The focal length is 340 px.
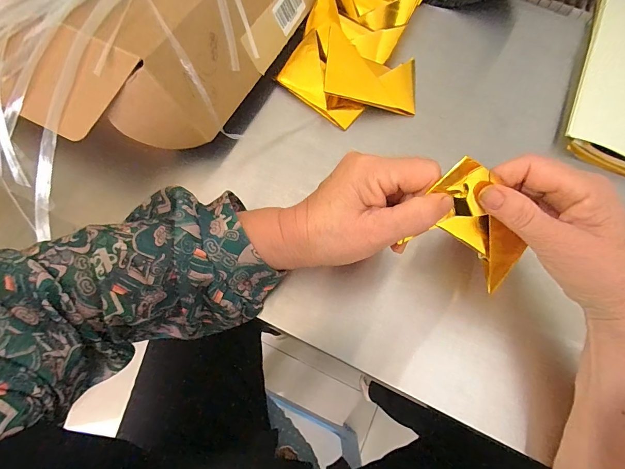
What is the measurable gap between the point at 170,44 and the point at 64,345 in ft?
0.76

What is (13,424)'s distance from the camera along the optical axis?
0.18 metres

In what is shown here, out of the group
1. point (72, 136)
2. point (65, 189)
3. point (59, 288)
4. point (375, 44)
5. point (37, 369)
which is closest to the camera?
point (37, 369)

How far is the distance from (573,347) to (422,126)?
24.2 cm

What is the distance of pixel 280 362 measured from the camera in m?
0.96

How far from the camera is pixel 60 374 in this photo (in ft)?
0.69

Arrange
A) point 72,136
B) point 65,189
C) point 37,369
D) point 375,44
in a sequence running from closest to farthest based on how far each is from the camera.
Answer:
point 37,369
point 72,136
point 65,189
point 375,44

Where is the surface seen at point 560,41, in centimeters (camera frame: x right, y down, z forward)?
(30.8, -24.1, 42.1)

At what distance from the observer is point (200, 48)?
290 mm

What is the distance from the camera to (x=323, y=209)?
0.23m

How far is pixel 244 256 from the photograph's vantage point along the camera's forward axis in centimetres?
23.9

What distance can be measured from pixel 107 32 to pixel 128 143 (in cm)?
9.0

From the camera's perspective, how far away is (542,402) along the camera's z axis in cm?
28.7

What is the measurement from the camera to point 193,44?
28.4 centimetres

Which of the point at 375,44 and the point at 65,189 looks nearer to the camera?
the point at 65,189

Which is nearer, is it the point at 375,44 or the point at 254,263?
the point at 254,263

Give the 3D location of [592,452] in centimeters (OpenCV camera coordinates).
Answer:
(18.6, 14.5, 22.6)

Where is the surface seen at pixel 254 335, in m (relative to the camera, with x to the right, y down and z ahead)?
(-0.085, 0.149, 0.498)

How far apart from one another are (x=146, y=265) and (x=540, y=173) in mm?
272

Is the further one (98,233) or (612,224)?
(98,233)

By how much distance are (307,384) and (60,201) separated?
2.713 feet

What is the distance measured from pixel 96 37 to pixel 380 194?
24.7cm

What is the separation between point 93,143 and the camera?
0.30m
